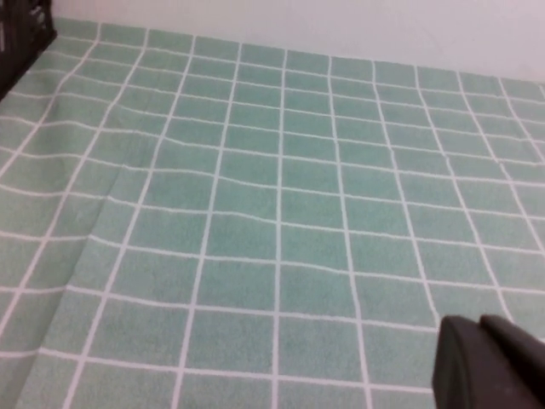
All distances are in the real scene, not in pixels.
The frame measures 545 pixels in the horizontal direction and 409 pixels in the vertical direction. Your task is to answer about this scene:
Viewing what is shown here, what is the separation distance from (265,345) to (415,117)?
1.000ft

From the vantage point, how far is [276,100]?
1.583 feet

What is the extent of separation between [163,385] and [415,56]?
444 millimetres

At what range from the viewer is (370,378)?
279 millimetres

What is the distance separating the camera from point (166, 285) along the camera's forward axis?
30.4 centimetres

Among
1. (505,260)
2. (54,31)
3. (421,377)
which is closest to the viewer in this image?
(421,377)

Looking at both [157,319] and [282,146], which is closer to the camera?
[157,319]

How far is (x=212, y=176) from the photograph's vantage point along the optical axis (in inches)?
15.24

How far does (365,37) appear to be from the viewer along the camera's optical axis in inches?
21.23

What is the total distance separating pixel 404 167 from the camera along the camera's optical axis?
433 millimetres

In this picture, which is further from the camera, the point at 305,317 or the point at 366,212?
the point at 366,212

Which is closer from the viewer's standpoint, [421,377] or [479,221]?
[421,377]

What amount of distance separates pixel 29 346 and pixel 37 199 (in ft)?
0.372

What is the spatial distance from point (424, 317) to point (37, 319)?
0.223 metres

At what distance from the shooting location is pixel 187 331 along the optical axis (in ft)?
0.928

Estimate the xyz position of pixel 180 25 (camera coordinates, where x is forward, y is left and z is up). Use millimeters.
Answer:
(534, 87, 191)

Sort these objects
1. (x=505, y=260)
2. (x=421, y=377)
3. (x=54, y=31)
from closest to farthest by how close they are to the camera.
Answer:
(x=421, y=377) < (x=505, y=260) < (x=54, y=31)

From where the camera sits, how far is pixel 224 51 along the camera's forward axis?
0.534 metres

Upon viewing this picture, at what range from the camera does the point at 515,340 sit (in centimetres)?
9.9

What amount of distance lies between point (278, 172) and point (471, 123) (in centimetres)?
22.0

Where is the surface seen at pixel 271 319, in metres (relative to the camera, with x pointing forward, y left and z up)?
(0.297, -0.003, -0.063)

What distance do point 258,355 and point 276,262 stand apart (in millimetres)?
70

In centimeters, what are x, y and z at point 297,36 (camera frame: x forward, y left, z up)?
(53.9, -3.3, 18.2)
